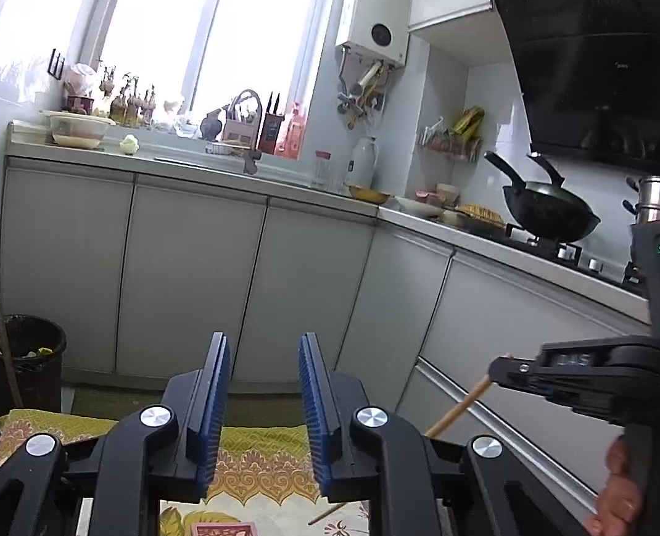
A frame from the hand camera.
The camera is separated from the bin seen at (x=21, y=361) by 64.3 centimetres.
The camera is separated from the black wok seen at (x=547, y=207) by 92.5 centimetres.
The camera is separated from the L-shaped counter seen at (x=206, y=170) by 100.5 centimetres.
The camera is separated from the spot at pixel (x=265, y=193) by 110.9 centimetres.
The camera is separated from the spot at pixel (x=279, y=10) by 158.4 centimetres.
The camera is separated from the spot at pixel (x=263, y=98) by 166.4 centimetres.
